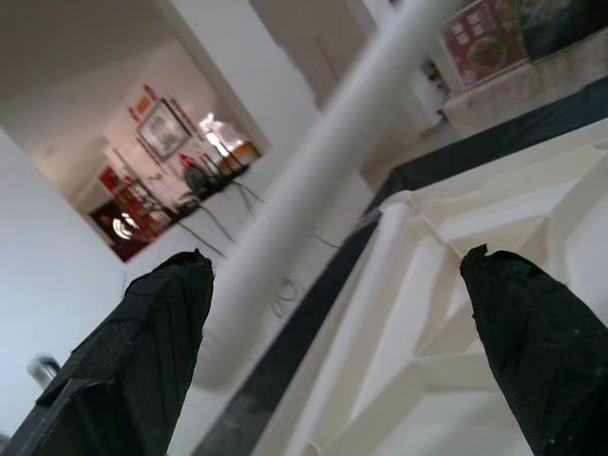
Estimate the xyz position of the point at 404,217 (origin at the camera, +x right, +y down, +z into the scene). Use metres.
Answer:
(0.132, -0.012, 0.510)

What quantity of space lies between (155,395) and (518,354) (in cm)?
7.1

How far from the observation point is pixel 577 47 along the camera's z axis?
2.911 ft

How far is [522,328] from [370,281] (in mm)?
365

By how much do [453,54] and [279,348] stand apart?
92.0 cm

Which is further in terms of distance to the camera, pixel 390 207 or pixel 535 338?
pixel 390 207

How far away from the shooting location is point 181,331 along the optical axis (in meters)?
0.081

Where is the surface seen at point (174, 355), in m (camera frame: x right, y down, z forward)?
(-0.026, 0.026, 0.077)

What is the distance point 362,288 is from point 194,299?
0.361 metres

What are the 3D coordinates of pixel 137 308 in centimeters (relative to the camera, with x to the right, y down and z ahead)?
(-3.1, 1.5, 7.1)

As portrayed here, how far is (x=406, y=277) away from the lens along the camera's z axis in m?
0.432

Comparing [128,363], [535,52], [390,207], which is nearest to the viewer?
[128,363]

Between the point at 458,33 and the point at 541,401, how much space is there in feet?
3.731

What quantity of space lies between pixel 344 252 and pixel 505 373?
1.895ft

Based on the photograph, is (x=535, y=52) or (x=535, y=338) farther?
(x=535, y=52)

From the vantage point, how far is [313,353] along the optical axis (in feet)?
1.213

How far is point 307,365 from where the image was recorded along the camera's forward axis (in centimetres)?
35.8

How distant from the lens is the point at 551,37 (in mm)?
894

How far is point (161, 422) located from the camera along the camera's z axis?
72 millimetres

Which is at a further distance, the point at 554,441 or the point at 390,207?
the point at 390,207

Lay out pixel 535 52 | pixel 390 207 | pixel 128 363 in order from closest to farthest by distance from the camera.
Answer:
pixel 128 363 < pixel 390 207 < pixel 535 52

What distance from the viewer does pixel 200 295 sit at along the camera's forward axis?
3.62 inches

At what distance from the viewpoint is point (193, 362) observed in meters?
0.087
